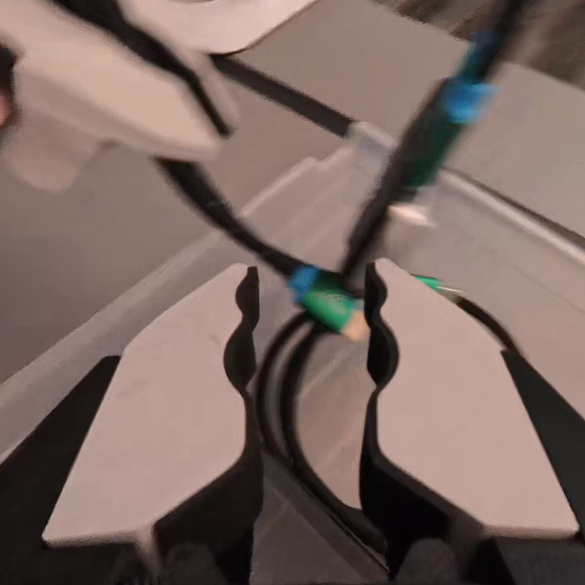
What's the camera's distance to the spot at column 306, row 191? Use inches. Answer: Somewhere near 9.1in.
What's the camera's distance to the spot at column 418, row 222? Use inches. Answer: Somewhere near 5.7in.
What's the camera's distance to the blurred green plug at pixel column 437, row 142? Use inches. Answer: Somewhere near 4.9in.
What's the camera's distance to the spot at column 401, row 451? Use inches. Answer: Somewhere near 2.9in.
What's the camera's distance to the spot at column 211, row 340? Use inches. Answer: Somewhere near 3.9in.
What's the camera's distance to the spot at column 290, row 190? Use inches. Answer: Somewhere near 8.8in.
